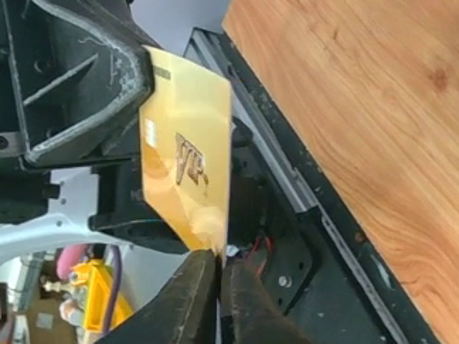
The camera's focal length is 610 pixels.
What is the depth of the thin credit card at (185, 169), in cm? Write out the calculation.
Actual size ≈ 5.3 cm
Edges: (185, 60), (185, 244)
Size in pixels = 244 - 60 = 184 px
Distance = focal length · actual size / size in pixels = 610 · 5.3 / 184 = 17.6 cm
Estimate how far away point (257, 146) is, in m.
0.582
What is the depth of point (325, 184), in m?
0.481
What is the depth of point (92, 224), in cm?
47.2
